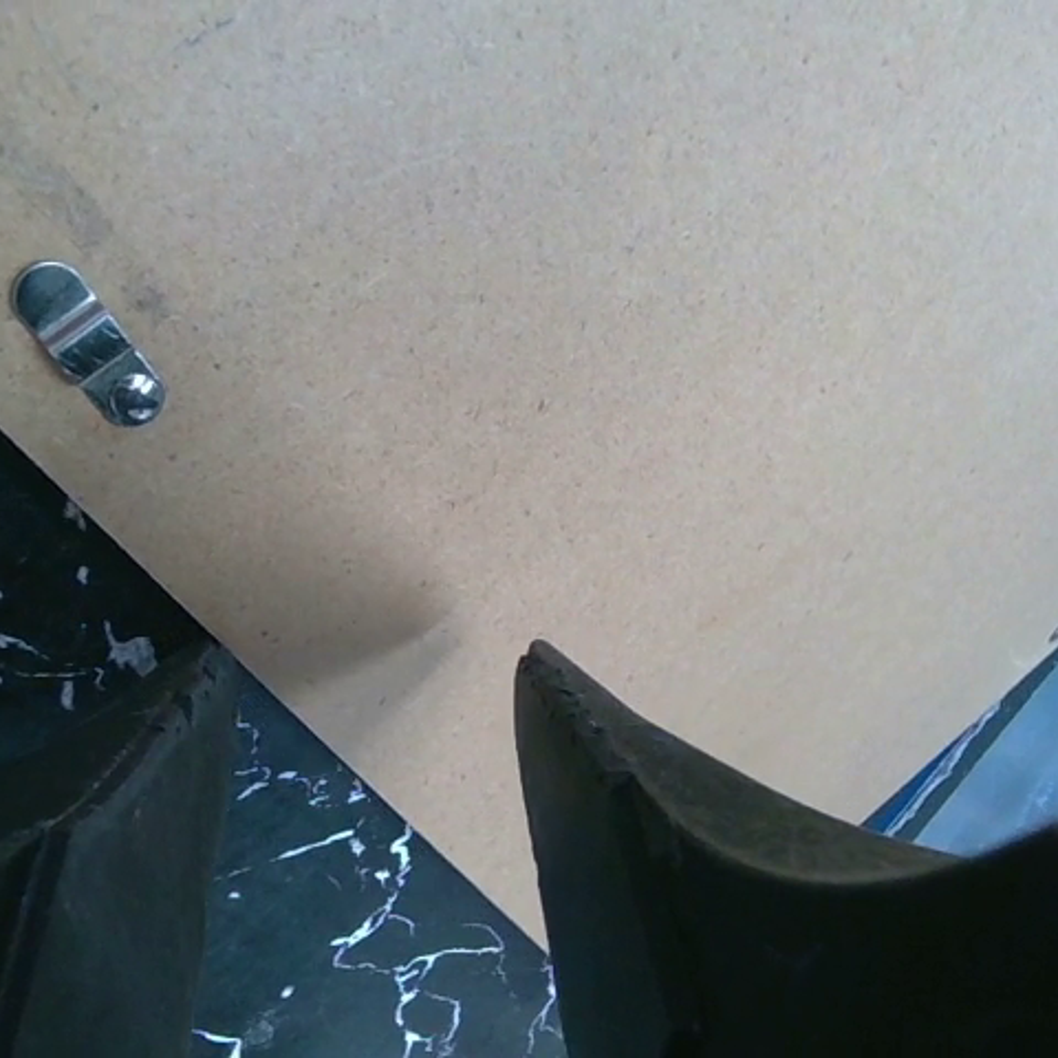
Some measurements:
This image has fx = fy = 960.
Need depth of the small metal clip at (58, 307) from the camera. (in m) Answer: 0.108 m.
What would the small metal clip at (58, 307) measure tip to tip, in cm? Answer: 2.4 cm.
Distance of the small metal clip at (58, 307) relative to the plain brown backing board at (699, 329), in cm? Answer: 10.9 cm.
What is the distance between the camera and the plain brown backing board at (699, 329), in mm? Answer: 166 mm.
